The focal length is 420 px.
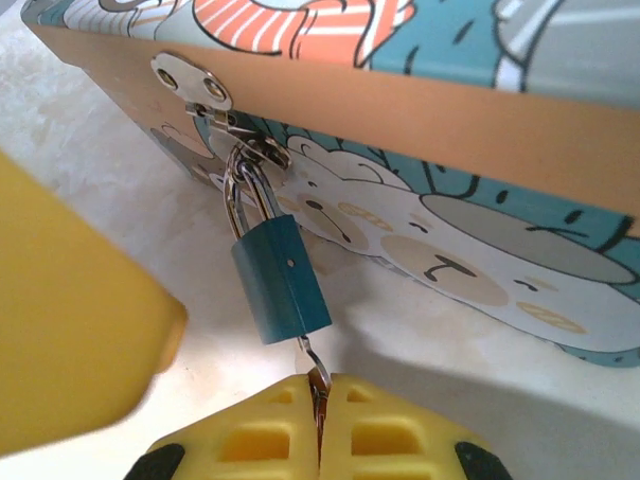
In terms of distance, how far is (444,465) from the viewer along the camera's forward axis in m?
0.059

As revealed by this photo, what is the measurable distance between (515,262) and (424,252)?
0.022 meters

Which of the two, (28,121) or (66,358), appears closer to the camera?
(66,358)

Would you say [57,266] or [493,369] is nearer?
[57,266]

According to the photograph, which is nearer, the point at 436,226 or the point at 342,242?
the point at 436,226

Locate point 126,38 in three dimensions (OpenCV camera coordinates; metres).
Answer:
(-0.037, -0.038, 0.078)

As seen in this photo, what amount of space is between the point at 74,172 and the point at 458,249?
20.5 cm

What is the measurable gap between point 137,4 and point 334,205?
2.24 inches

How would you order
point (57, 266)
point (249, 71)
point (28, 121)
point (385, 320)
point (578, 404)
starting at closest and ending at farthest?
point (57, 266), point (249, 71), point (578, 404), point (385, 320), point (28, 121)

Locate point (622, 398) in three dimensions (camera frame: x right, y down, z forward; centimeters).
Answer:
(5.9, 3.1, 8.1)

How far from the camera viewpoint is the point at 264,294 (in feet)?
0.289

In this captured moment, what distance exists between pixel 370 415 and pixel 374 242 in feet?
0.135

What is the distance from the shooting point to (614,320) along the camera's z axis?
6.6cm

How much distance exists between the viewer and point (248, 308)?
0.410ft

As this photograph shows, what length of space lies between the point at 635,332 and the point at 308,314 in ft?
0.183

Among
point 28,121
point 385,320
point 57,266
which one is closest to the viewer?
point 57,266

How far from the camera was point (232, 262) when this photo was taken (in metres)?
0.137

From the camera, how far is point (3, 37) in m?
0.405

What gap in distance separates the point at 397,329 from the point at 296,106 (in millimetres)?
64

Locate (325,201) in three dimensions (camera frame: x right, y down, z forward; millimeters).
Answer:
(1, -9, 95)

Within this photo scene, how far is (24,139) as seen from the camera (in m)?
0.256

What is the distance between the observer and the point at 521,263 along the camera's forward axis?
6.6 centimetres

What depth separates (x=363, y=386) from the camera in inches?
3.32
